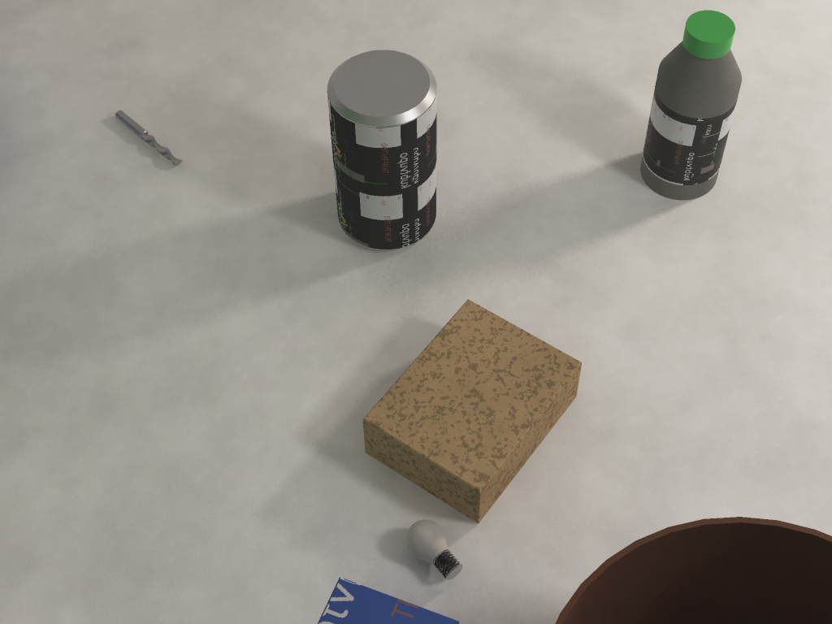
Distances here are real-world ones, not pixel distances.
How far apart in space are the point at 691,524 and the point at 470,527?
0.534 ft

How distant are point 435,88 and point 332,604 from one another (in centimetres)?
32.0

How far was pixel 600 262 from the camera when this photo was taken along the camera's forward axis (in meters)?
0.858

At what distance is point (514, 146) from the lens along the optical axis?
36.27 inches

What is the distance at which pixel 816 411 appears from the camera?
2.582 feet

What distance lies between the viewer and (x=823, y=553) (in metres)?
0.618

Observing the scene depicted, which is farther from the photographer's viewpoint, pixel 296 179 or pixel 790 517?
pixel 296 179

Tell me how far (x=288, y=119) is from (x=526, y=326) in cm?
24.5

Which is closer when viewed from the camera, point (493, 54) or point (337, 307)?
point (337, 307)

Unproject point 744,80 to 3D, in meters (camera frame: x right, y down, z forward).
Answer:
(0.240, -0.169, 0.959)

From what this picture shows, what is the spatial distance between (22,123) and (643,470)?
50.5 cm

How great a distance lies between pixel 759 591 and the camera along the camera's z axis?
2.180ft

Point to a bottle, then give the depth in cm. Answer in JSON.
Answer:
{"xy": [692, 110], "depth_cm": 82.3}

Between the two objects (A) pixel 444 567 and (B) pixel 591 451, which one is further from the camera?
(B) pixel 591 451

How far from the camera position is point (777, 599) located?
66.5 centimetres

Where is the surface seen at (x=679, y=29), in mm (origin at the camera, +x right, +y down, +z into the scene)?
(200, -214, 993)

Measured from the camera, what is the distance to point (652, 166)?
0.880 m

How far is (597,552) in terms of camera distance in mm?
733

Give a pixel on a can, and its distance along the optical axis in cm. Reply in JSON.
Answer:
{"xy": [384, 148], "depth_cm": 78.4}
